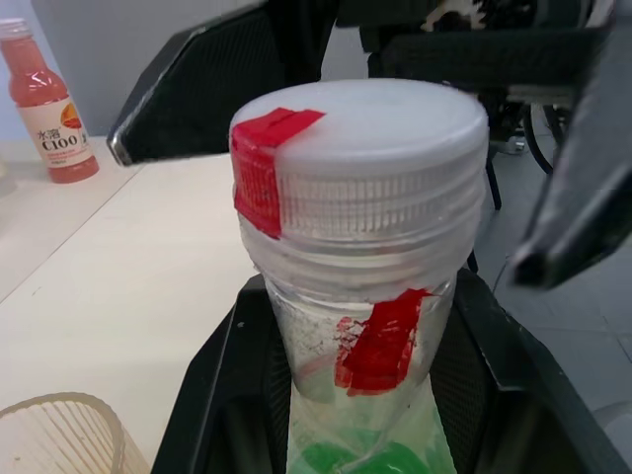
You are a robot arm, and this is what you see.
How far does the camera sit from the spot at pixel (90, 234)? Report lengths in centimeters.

41.7 centimetres.

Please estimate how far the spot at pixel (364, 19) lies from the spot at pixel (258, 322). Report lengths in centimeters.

8.1 centimetres.

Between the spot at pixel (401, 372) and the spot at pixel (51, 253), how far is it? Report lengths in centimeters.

43.2 centimetres.

